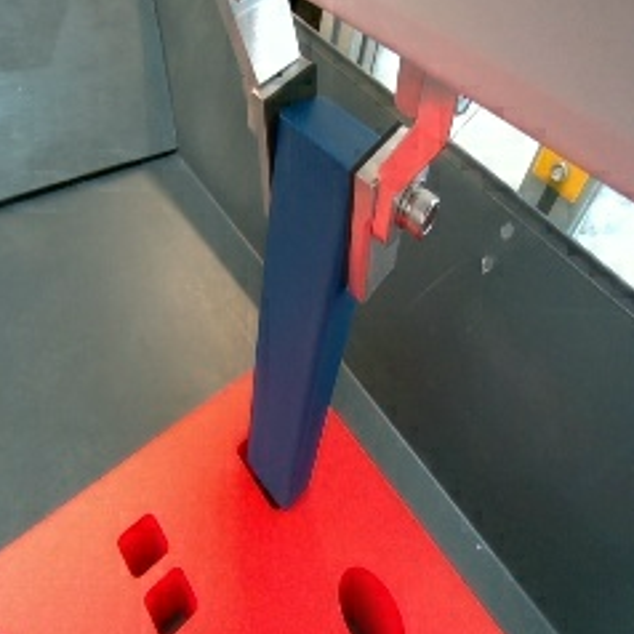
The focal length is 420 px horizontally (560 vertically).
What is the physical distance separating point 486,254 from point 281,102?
0.18m

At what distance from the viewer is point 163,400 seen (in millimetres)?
288

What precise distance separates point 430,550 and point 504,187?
16.4cm

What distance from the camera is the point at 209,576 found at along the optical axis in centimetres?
19.0

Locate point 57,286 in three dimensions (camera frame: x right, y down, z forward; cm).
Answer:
(-20.5, -1.8, 32.0)

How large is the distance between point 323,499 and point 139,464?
97mm

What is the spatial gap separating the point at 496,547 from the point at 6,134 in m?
0.46

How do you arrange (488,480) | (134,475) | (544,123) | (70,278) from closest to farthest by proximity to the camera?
(544,123) < (134,475) < (488,480) < (70,278)

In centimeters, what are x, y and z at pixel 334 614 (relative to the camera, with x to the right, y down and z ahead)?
(0.8, 10.5, 19.4)

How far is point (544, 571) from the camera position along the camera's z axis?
26.4 cm

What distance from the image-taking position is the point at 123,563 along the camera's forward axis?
0.18 meters

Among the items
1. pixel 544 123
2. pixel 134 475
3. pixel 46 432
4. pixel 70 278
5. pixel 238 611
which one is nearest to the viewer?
pixel 544 123

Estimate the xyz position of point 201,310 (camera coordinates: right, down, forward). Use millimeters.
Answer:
(-96, -4, 340)

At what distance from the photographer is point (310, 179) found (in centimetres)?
12.5

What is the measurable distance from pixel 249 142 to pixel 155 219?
0.10 m

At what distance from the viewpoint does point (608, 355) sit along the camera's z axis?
23.1cm

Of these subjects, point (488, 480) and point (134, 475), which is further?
point (488, 480)

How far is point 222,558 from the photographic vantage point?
196 millimetres

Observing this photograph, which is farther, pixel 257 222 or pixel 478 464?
pixel 257 222

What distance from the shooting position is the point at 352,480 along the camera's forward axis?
23.3 centimetres

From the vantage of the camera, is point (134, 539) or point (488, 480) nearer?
point (134, 539)

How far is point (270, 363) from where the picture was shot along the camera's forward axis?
6.88 inches

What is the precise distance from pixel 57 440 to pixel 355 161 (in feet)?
0.79
